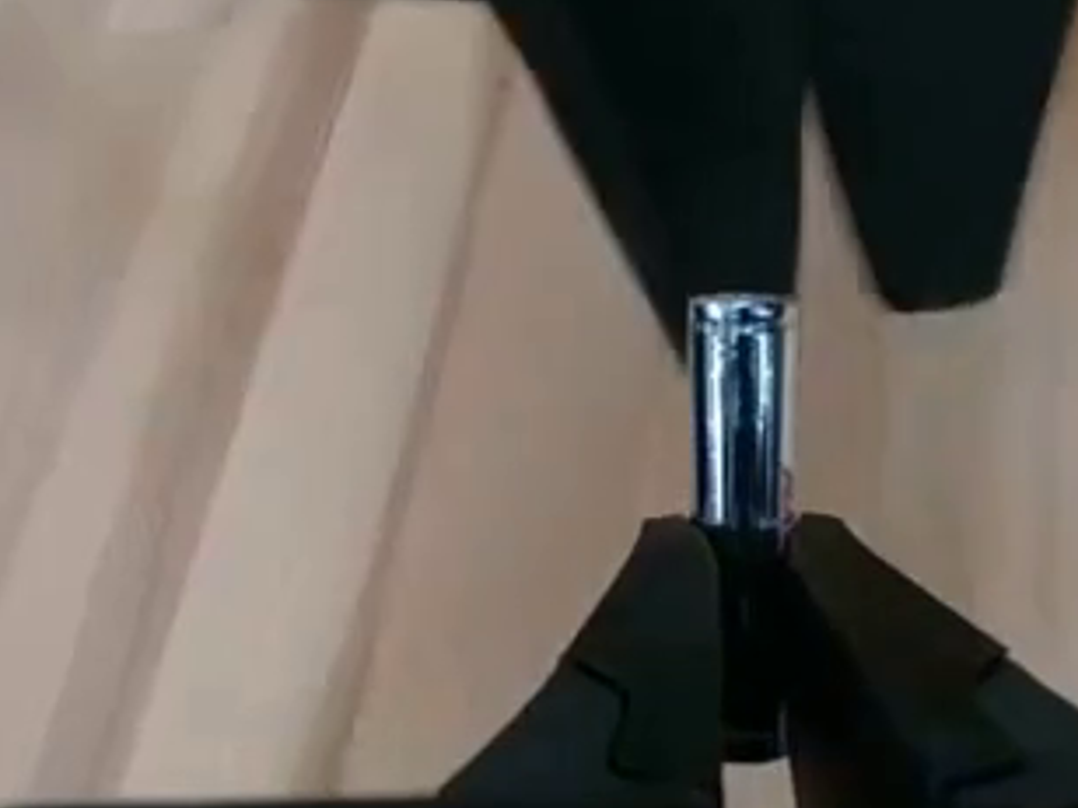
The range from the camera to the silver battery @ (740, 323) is 10.1 cm.
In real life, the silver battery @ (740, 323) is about 2.1 cm long.
